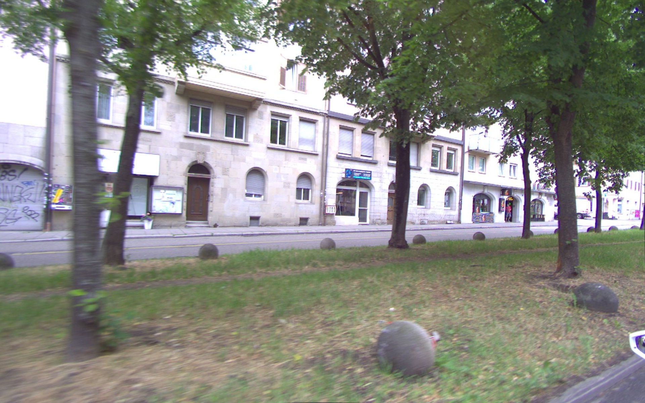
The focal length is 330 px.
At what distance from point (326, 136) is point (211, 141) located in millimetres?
7104

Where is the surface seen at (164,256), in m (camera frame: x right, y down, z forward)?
(-4.06, 1.27, 8.39)

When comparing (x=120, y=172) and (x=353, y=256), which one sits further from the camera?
(x=120, y=172)

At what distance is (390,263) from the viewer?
21.6ft

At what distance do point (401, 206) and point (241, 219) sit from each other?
35.1 feet

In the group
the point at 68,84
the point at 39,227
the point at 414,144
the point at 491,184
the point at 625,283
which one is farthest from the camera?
the point at 491,184

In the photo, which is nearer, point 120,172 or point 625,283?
point 625,283

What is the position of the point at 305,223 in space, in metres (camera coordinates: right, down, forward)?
(-1.15, 1.13, 19.60)

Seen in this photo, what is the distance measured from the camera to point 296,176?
798 inches

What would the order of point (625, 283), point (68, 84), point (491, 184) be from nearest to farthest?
point (68, 84) → point (625, 283) → point (491, 184)

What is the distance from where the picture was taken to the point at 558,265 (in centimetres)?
619

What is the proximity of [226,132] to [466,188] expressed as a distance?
20.2m

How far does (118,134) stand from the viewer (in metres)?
15.1

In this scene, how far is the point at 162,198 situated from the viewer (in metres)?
16.2

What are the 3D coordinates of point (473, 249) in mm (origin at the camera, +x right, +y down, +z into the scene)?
(4476, 1301, 9973)

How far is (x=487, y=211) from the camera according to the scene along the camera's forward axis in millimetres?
30399

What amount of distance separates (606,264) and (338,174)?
15502mm

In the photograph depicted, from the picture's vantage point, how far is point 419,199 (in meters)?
28.1

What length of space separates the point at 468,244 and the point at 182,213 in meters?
13.3

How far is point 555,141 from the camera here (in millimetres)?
6423

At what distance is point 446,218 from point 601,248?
17059 millimetres

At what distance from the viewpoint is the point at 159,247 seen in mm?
10625

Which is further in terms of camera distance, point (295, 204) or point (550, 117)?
point (295, 204)
